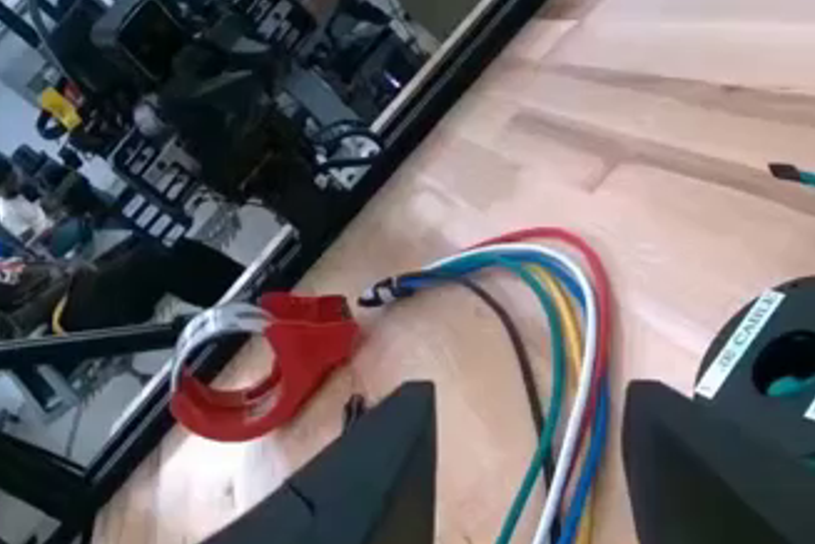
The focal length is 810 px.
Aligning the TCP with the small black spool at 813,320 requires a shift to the right.
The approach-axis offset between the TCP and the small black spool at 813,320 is 5 inches.
